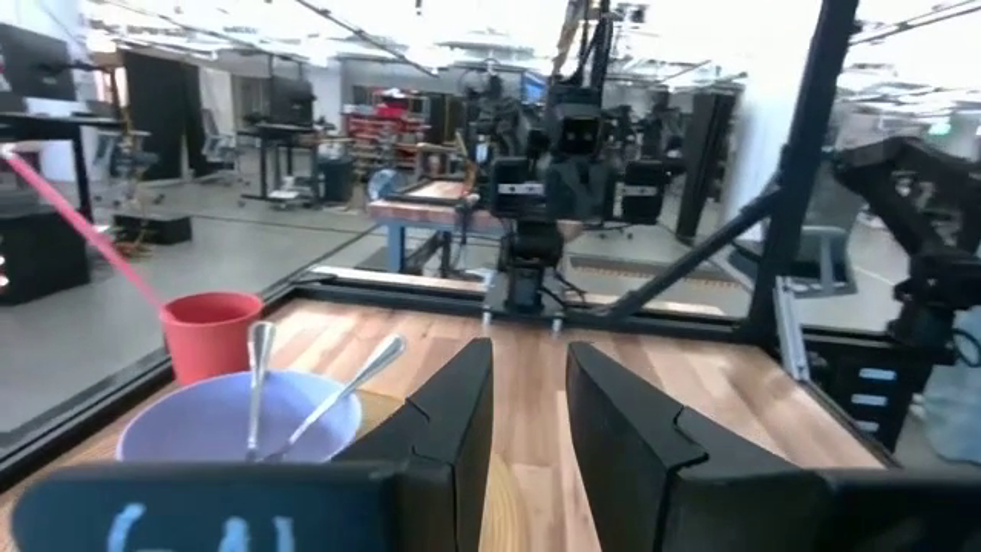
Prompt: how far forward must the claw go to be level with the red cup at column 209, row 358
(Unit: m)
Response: 0.274 meters.

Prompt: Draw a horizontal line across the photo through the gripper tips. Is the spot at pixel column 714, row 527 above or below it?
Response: Below.

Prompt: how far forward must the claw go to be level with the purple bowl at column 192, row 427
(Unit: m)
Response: 0.205 meters.

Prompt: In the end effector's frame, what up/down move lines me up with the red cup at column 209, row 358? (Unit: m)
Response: Down by 0.149 meters.

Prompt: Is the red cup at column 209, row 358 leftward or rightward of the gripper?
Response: Left.

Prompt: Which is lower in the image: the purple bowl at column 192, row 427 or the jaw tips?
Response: The purple bowl at column 192, row 427.

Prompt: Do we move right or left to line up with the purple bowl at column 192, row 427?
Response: Left.

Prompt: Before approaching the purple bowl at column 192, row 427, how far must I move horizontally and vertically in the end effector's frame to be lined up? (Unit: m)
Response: Left by 0.232 meters; down by 0.168 meters.

